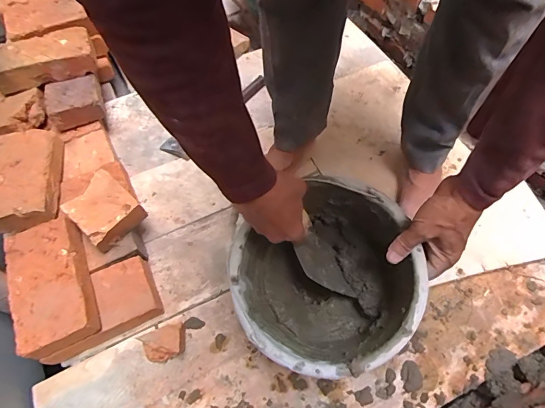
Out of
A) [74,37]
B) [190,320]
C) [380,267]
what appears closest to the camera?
[380,267]

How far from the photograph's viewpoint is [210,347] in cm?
60.8

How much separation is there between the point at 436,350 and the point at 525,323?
0.156m

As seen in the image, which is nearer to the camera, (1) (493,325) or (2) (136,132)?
(1) (493,325)

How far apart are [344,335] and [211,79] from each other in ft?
1.375

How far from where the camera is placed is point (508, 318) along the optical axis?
61.7 cm

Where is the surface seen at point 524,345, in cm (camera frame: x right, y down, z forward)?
(39.8, 22.5, 59.2)

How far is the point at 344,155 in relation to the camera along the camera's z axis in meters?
0.796

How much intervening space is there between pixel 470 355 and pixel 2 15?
111.0 cm

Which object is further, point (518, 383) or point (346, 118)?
point (346, 118)

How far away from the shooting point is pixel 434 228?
40.9cm

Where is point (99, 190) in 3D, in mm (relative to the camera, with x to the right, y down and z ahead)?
(-289, -22, 637)

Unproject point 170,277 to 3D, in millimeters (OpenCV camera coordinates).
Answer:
(-178, 128, 667)

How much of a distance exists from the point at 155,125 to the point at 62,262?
38.3 centimetres

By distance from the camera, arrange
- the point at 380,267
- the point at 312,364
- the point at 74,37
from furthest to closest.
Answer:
the point at 74,37
the point at 380,267
the point at 312,364

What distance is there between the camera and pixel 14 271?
570 millimetres

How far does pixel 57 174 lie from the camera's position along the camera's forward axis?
684 mm

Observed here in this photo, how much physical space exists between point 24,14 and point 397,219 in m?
0.875

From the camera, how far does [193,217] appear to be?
72.2 cm

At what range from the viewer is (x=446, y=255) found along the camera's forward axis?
42.7 cm

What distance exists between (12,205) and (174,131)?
0.432 m

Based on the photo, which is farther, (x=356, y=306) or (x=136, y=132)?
(x=136, y=132)

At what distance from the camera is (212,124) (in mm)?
328
